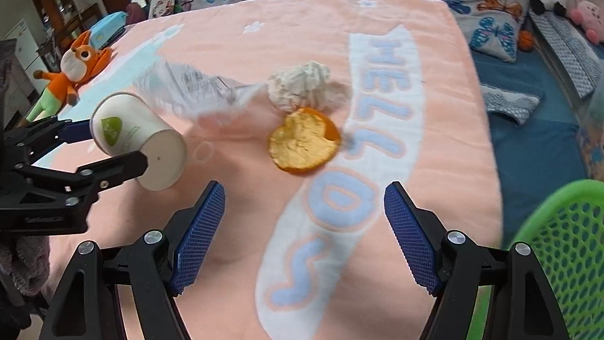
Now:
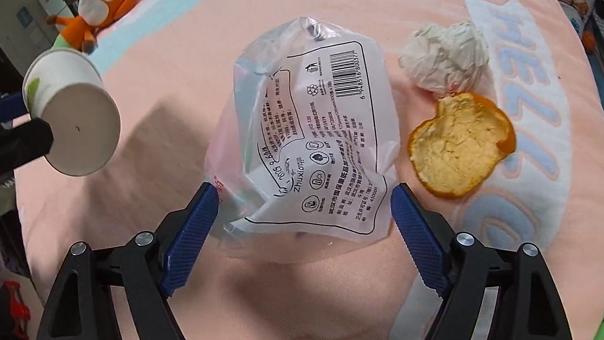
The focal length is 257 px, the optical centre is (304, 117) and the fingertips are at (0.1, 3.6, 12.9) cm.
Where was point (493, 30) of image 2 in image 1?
[365, 58]
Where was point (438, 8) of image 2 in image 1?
[323, 49]
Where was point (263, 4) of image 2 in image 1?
[200, 64]
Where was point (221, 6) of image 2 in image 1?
[172, 67]
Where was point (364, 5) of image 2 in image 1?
[267, 57]
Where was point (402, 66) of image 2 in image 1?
[269, 98]
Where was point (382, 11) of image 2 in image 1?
[278, 60]
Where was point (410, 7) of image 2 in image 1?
[301, 53]
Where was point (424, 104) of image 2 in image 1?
[280, 119]
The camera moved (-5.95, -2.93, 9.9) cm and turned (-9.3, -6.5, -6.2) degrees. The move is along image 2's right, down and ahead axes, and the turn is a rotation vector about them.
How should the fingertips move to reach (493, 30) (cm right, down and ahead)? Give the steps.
Match in image 1: (365, 58)
Lens distortion: too large to triangulate
Depth ~ 18.6 cm
Right of the camera ~ 18.2 cm
Down from the camera ~ -8.4 cm
Offset = (right, down, depth) - fingertips = (18.2, -8.4, 18.6) - (0.1, 3.6, 12.9) = (18.1, -12.0, 5.7) cm
Would the fingertips close on that exact spot? no
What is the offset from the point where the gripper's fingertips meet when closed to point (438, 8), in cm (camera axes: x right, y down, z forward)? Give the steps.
Match in image 1: (323, 49)
Lens distortion: too large to triangulate
Depth ~ 21.6 cm
Right of the camera ~ 13.6 cm
Down from the camera ~ -11.0 cm
Offset = (right, down, depth) - fingertips = (13.6, -11.0, 21.6) - (0.1, 3.6, 12.9) = (13.5, -14.6, 8.7) cm
Would the fingertips close on that exact spot? no
